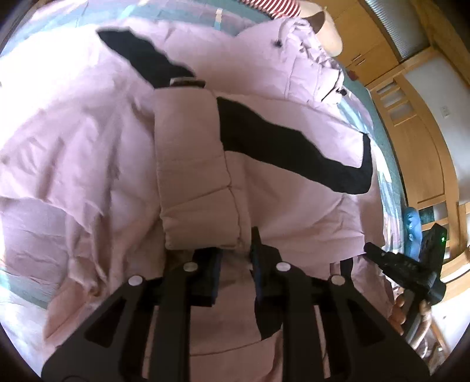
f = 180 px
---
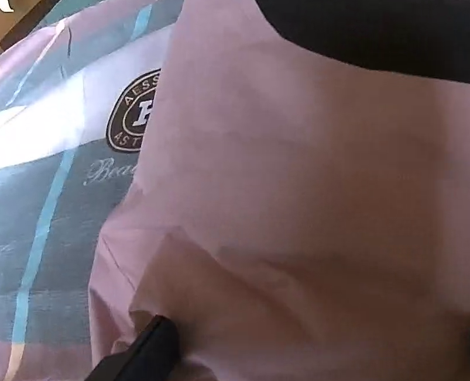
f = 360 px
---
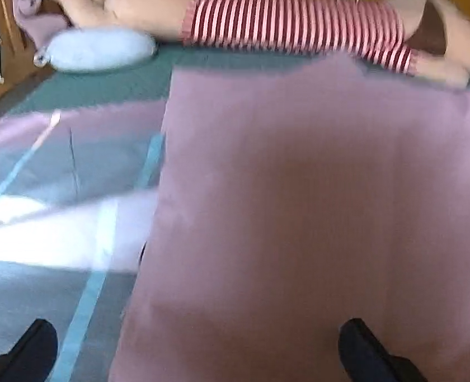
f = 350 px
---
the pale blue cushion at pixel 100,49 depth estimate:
69 centimetres
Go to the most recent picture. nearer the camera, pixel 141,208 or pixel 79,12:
pixel 141,208
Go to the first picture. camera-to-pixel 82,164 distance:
9 centimetres
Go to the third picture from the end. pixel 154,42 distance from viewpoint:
14 centimetres
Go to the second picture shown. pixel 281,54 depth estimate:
13 centimetres
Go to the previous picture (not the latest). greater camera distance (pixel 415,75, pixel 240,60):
pixel 240,60
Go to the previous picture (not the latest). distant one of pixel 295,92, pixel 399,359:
pixel 295,92
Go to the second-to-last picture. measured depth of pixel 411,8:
11 centimetres
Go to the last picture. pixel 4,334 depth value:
21 centimetres
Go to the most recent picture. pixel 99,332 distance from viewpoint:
22 centimetres
